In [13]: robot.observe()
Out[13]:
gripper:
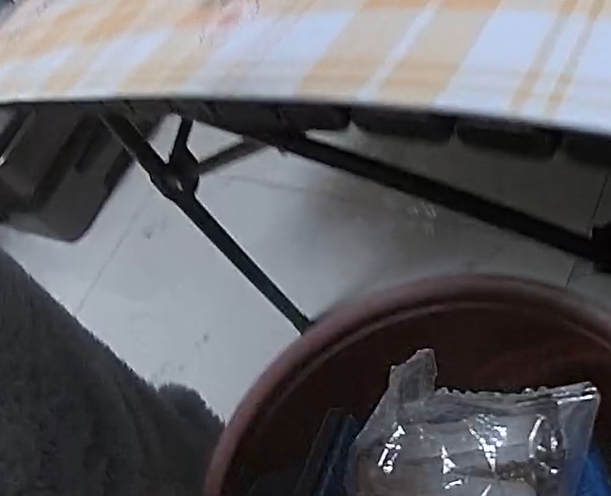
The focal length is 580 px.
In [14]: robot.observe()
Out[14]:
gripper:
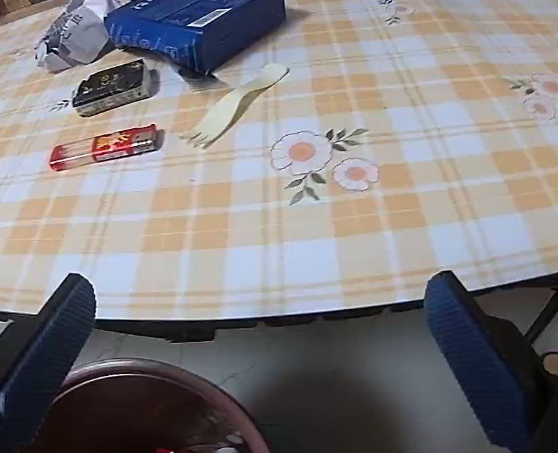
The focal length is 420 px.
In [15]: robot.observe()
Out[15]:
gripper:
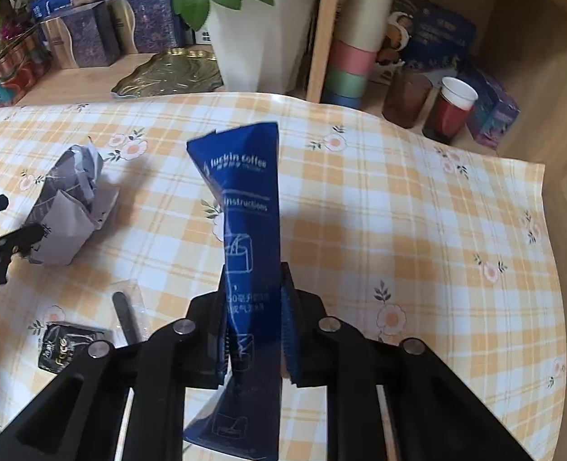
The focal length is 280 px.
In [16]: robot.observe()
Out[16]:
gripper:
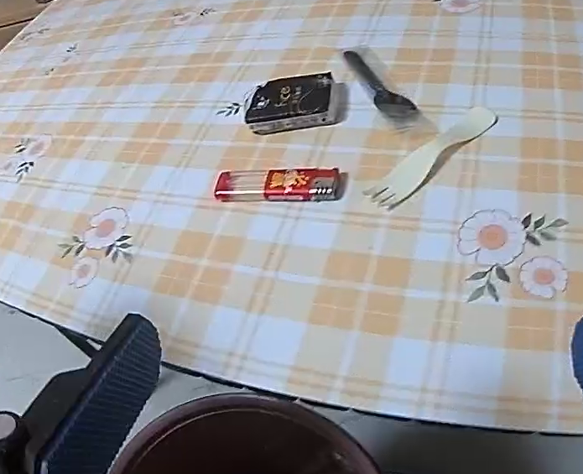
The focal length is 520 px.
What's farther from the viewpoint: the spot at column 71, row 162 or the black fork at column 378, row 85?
the spot at column 71, row 162
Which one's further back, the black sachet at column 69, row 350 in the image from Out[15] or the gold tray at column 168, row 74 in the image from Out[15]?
the gold tray
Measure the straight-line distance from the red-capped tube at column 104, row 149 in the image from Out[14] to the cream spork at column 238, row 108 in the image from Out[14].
0.100 metres
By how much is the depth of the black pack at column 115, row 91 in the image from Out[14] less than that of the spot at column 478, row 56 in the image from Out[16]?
0.067 metres
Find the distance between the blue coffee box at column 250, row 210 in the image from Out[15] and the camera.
0.094 metres
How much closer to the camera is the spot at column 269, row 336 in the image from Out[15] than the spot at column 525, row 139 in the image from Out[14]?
0.151 metres
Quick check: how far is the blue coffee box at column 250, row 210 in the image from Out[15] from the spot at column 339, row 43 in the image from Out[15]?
0.344 metres
